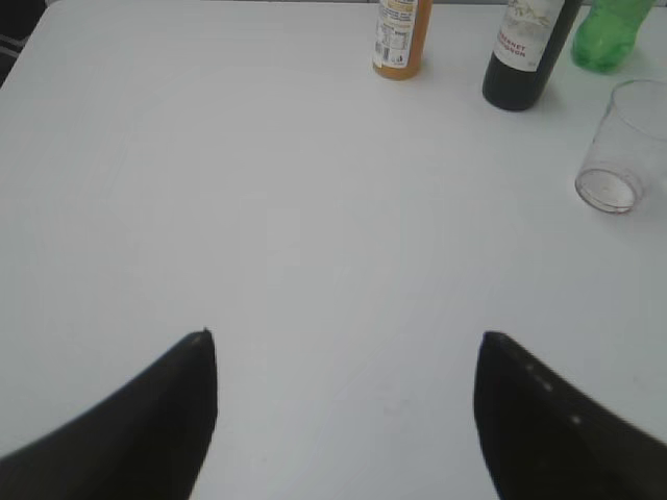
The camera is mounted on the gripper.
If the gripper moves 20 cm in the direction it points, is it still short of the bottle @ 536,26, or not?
yes
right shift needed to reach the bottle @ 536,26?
yes
